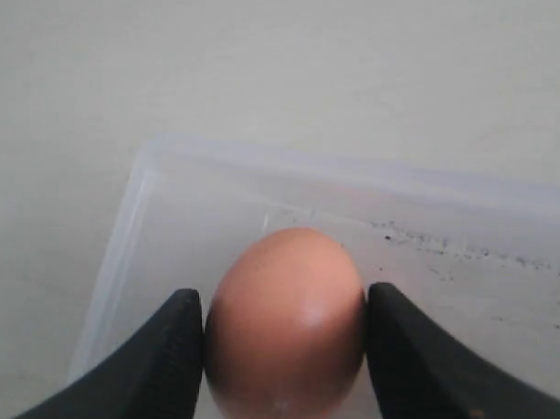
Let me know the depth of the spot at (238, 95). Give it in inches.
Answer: The camera is 7.4 in from the spot at (238, 95).
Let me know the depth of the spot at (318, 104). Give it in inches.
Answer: The camera is 6.6 in from the spot at (318, 104).
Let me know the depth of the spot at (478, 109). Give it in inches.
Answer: The camera is 5.5 in from the spot at (478, 109).
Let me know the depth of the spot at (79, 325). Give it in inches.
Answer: The camera is 8.2 in from the spot at (79, 325).
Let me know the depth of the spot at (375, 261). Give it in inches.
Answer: The camera is 5.7 in from the spot at (375, 261).
